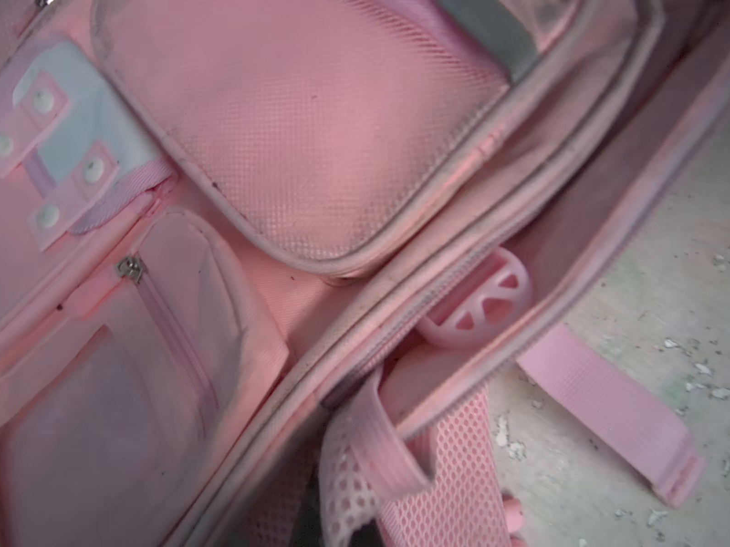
how much behind the spot at pixel column 454, row 255 is the spot at pixel column 309, row 27
I need it in cm. Spell it out. Three centimetres.
how much behind the spot at pixel column 475, row 150 is the spot at pixel column 174, row 250
I need it in cm. Spell it out. Three centimetres.
I'm wondering how far the spot at pixel column 174, row 250 is from the spot at pixel column 309, row 27. I need it in cm. Spell it out. Eight centimetres.
What's the range from the camera to the spot at pixel column 285, row 217, in cm? Spell it out. Eight centimetres.
Quick one: depth of the spot at pixel column 248, row 203, in cm? Spell it out. Nine centimetres.
Depth reading at the spot at pixel column 443, row 100, in cm? Spell it out. Nine centimetres.
In the actual world, the spot at pixel column 248, row 203 is how far from the spot at pixel column 475, row 150, in cm? Spell it out. Six centimetres.
